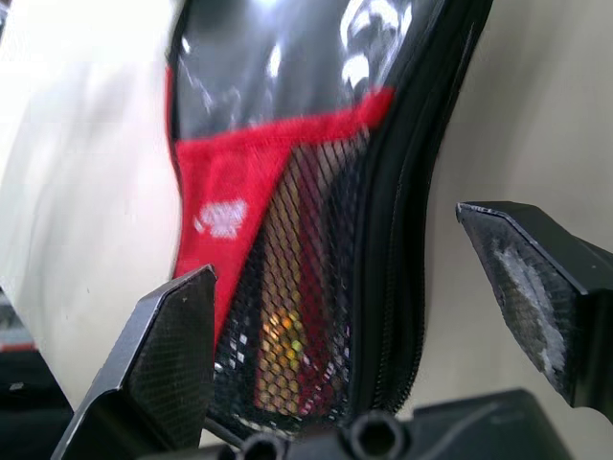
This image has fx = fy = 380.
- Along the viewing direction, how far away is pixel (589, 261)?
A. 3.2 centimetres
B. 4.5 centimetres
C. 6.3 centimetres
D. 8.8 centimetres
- C. 6.3 centimetres
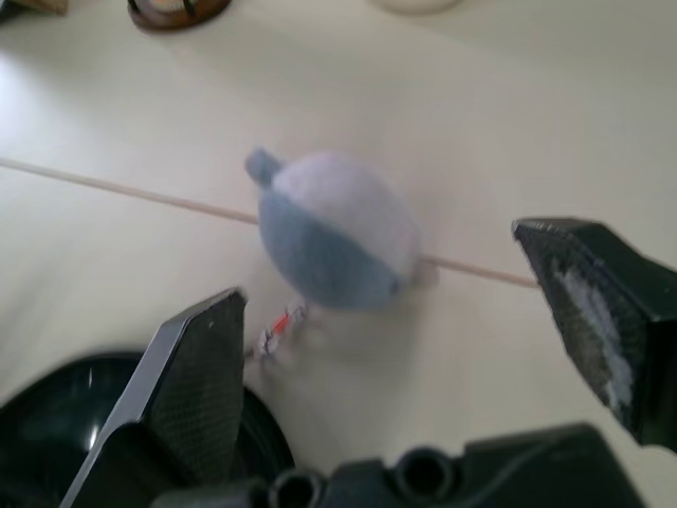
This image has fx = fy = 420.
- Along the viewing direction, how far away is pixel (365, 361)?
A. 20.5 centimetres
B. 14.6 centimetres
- A. 20.5 centimetres
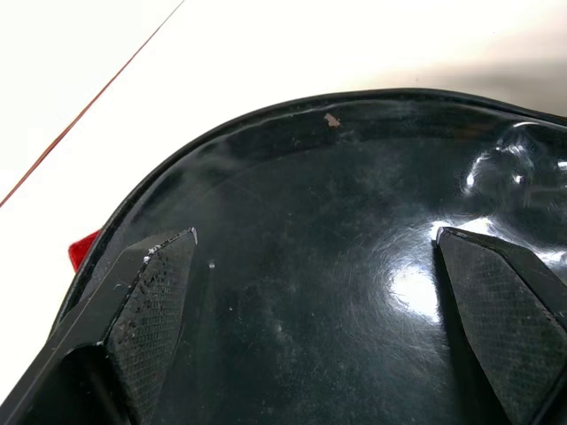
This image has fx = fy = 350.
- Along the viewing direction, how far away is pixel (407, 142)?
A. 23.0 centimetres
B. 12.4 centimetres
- B. 12.4 centimetres
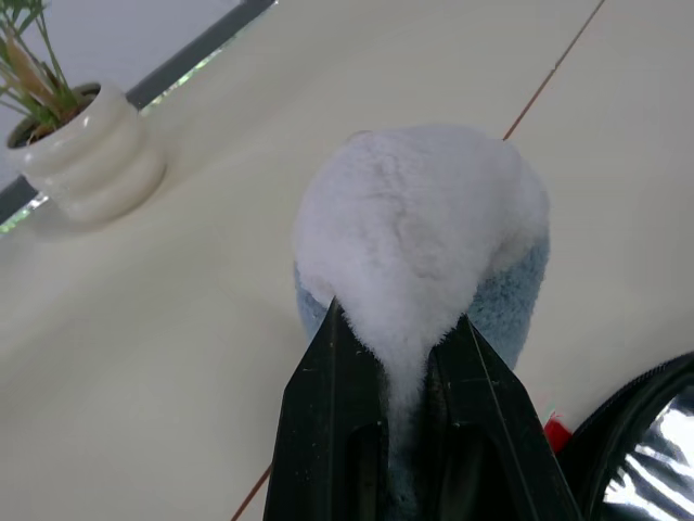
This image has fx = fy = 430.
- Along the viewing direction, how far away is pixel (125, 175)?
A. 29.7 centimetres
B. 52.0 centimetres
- A. 29.7 centimetres
